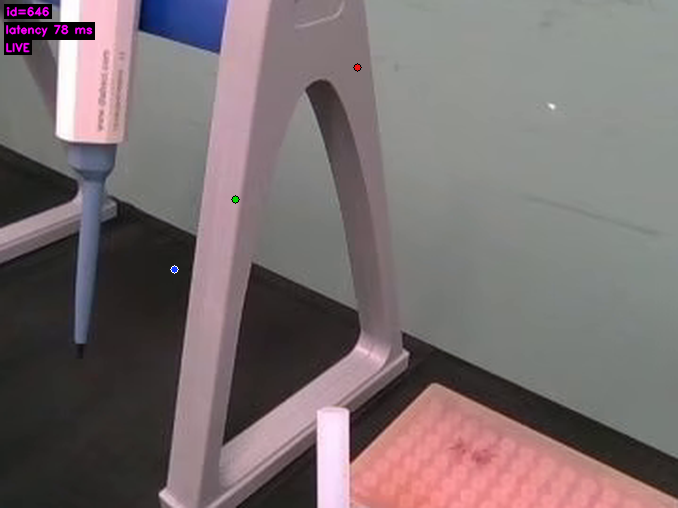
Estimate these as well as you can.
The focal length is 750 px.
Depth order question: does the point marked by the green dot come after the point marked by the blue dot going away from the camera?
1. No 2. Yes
1
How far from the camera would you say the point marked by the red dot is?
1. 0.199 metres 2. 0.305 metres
2
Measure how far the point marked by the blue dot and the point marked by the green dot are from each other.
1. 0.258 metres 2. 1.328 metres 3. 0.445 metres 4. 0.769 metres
1
